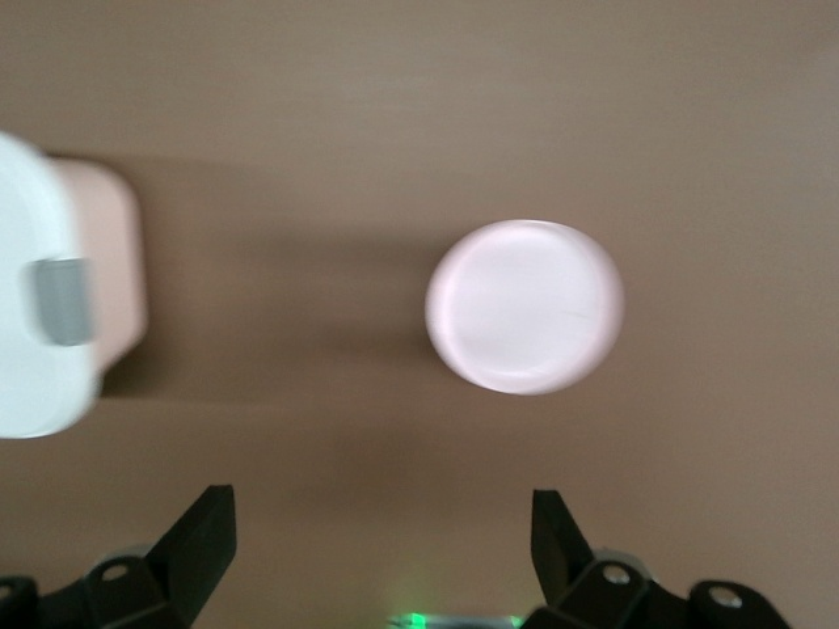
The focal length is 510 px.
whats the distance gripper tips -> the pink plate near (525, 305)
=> The pink plate near (525, 305) is 39.9 cm away.
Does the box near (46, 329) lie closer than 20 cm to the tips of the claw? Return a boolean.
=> False
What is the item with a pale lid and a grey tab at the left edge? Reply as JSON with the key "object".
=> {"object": "container"}
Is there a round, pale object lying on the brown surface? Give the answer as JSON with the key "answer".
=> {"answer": "yes"}
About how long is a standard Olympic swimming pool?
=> An Olympic swimming pool is 50 metres long.
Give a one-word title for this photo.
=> Tabletop
